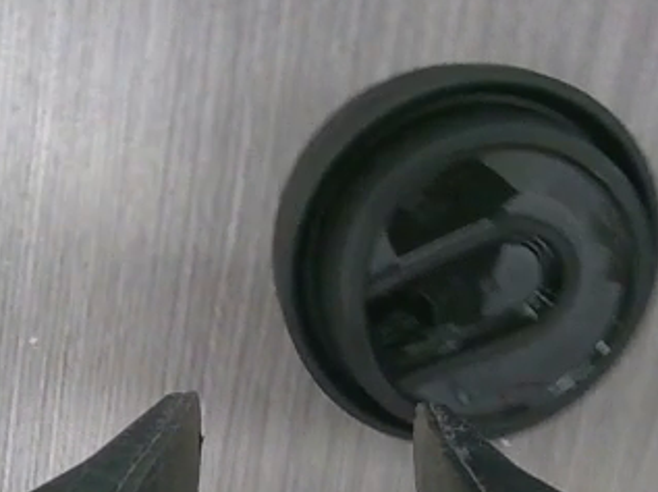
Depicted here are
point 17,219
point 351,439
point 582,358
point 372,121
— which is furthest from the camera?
point 351,439

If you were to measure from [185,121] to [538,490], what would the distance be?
15.7 cm

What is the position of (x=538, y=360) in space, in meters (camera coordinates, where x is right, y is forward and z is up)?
(0.047, 0.180, -0.026)

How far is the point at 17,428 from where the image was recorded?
22.8cm

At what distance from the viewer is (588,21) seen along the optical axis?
24.0 centimetres

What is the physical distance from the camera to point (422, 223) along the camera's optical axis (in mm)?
164

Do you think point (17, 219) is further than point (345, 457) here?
No

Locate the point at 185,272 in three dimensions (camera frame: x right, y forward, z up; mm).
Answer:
(-41, 230, -8)

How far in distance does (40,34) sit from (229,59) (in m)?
0.05

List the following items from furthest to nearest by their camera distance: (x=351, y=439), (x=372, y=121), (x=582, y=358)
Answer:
(x=351, y=439) > (x=582, y=358) > (x=372, y=121)

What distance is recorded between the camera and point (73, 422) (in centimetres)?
23.0

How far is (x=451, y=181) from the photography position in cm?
16.3

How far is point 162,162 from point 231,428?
80mm

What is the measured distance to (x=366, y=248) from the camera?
15.9 centimetres

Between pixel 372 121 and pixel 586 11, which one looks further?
pixel 586 11

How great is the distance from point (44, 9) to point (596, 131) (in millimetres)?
142

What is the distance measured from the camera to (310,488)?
24.4cm

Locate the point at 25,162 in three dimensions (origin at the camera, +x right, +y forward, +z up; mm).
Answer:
(-82, 220, 22)

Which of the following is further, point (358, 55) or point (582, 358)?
point (358, 55)

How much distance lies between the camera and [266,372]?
0.24m

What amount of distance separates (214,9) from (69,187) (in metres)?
0.06

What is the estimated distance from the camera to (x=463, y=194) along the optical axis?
0.540 ft

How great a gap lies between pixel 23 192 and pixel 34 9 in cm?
4.7
